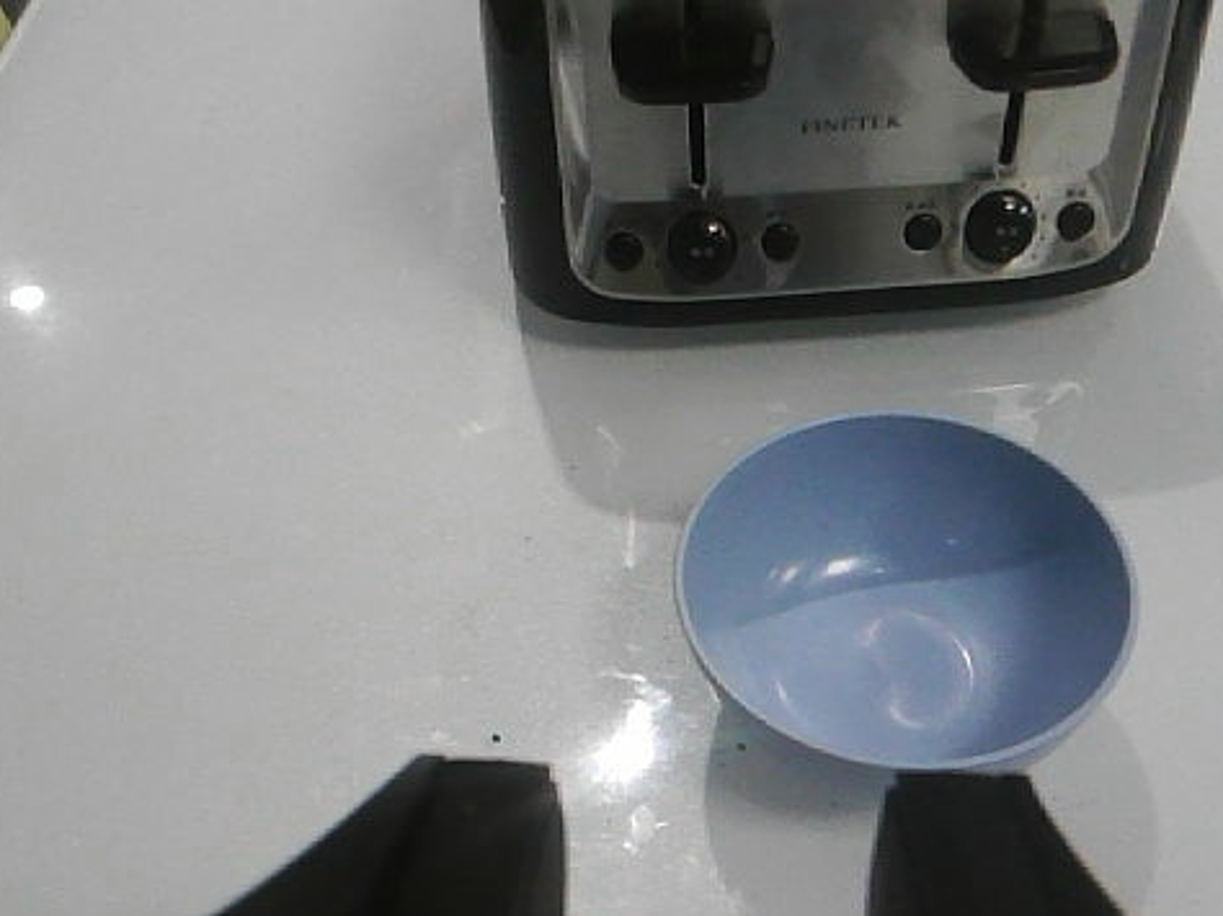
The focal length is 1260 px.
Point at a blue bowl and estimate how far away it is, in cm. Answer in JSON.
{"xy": [906, 592], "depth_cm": 42.9}
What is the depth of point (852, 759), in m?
0.332
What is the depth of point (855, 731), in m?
0.396
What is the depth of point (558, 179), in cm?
46.0
